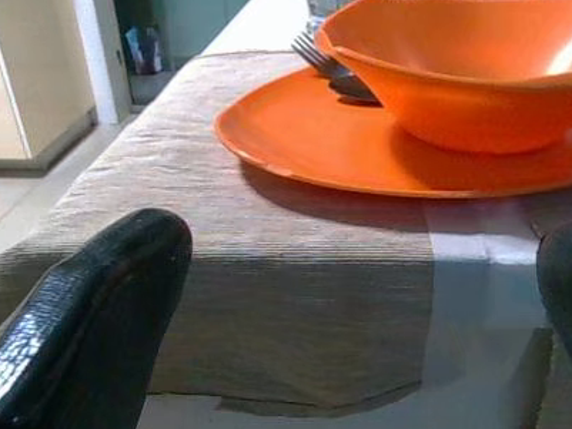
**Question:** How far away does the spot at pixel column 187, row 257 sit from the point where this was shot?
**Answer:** about 10 cm

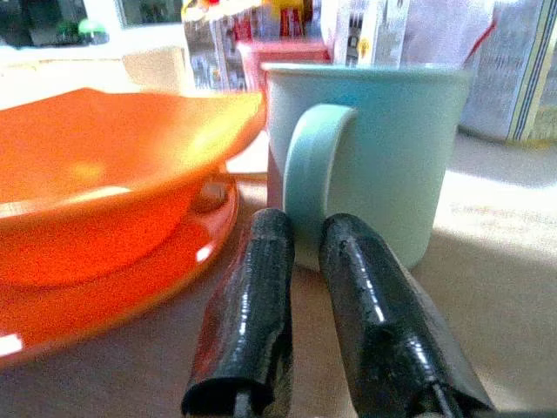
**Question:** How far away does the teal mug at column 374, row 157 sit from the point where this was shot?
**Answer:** about 12 cm

